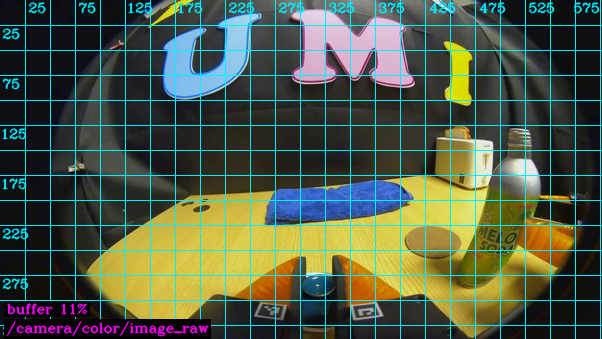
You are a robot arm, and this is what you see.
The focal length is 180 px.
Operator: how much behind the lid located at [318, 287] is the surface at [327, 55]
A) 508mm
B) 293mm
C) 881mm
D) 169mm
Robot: B
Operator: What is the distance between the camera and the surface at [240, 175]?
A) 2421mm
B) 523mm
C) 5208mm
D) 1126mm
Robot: B
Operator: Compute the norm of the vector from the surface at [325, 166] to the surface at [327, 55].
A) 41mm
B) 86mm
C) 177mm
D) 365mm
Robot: D
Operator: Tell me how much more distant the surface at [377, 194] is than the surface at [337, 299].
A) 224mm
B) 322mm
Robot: B
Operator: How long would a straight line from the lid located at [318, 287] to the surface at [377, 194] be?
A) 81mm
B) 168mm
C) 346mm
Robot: C
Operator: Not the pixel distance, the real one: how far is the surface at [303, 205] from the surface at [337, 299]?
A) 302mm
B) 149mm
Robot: A
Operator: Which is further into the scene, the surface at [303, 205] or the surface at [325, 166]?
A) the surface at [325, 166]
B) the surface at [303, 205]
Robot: A
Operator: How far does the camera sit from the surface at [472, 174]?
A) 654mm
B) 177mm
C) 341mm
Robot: C
